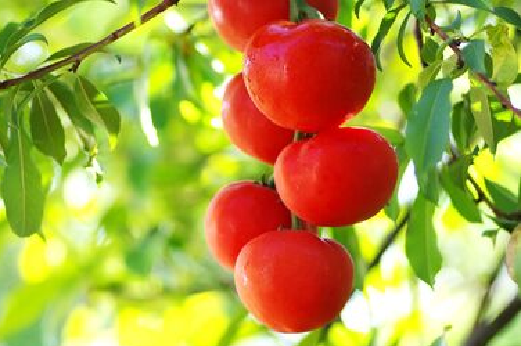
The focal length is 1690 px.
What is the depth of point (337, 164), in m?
0.960
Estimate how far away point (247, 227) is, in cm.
103.0
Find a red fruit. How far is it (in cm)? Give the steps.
Location: (308, 74)
Endpoints: (244, 65), (374, 80)
Span in pixels = sqrt((374 - 244)^2 + (80 - 65)^2) = 131 px
Physical span ≈ 7.4 cm
Distance from the camera = focal length * physical span / span in pixels = 1690 * 7.4 / 131 = 95.5 cm
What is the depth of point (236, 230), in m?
1.031
